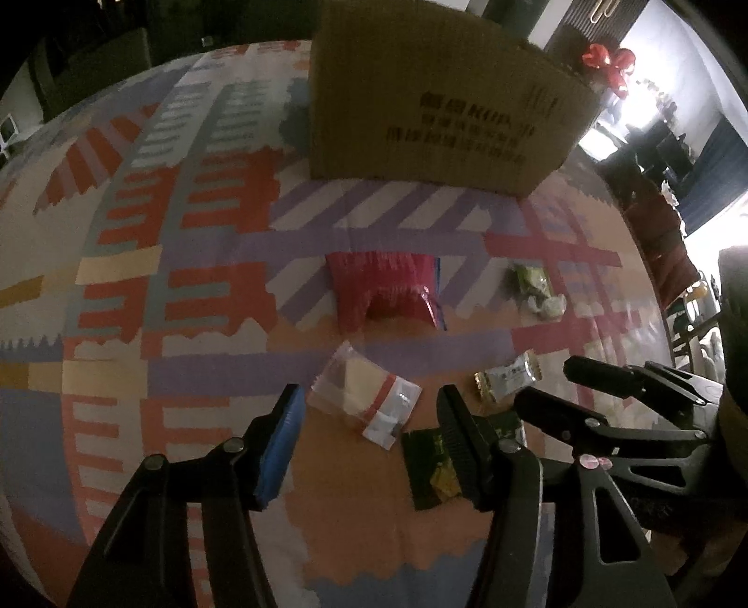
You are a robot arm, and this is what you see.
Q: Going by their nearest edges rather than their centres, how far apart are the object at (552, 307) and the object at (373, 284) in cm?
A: Approximately 9.2 centimeters.
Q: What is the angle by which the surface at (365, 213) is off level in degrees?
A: Approximately 0°.
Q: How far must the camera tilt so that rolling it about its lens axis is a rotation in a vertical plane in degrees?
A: Approximately 65°.
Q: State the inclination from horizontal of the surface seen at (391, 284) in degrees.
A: Approximately 6°.
